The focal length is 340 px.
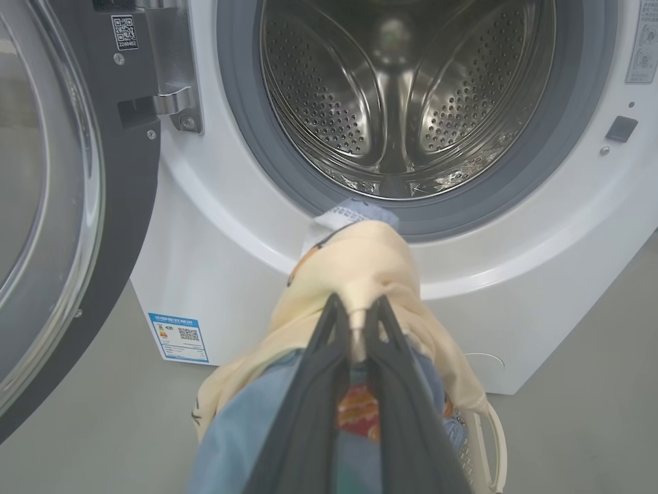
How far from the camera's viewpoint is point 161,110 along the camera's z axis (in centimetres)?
27.4

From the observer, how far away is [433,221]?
14.12 inches

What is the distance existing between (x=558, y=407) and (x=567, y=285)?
0.30 m

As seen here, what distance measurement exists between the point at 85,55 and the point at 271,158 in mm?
154

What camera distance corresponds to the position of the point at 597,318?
27.68 inches

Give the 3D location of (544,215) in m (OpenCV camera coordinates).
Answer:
(0.228, -0.033, 0.338)

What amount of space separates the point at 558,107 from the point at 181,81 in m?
0.32

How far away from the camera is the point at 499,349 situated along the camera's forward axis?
1.533ft

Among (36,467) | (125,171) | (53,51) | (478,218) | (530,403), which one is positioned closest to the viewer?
(53,51)

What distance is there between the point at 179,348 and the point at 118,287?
9.78 inches

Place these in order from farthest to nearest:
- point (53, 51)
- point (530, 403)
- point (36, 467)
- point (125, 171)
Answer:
point (530, 403), point (36, 467), point (125, 171), point (53, 51)

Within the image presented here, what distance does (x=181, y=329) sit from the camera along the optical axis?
48.8cm

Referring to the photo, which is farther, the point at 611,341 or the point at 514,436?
the point at 611,341

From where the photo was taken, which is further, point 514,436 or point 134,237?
point 514,436

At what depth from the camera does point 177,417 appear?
501 mm

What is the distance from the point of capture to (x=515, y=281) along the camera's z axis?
14.99 inches

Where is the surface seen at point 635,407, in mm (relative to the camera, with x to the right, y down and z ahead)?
(544, 288, 546)

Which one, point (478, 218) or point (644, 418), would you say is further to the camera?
point (644, 418)

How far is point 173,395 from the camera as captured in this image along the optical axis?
52.4 centimetres

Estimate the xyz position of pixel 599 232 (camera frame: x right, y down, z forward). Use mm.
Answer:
(284, -14, 328)

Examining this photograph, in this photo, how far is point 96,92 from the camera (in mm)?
221

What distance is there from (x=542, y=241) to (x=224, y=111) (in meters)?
0.34

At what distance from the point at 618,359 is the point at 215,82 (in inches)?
32.93
